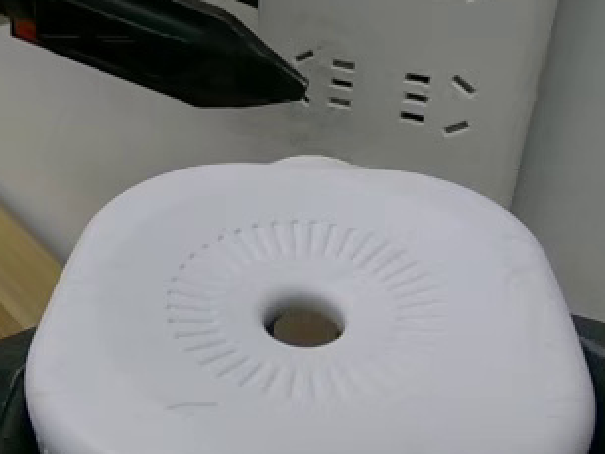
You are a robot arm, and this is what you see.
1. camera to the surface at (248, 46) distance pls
about 0.231 metres
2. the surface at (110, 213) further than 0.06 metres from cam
yes
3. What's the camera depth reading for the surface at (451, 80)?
about 0.230 metres
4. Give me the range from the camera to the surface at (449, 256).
about 0.089 metres
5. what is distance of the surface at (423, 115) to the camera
about 0.241 metres
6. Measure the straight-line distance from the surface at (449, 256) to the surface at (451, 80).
about 0.151 metres
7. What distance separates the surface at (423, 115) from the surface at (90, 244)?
about 0.169 metres
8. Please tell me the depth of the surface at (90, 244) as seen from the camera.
about 0.088 metres
